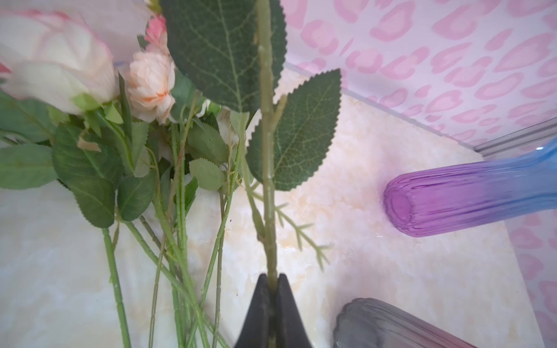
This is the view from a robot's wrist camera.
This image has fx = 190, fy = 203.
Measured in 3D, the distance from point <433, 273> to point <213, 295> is 39.5 cm.
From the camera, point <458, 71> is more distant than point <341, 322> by 14.6 cm.
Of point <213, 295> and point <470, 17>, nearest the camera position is point <213, 295>.
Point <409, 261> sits 34.7 cm from the camera.
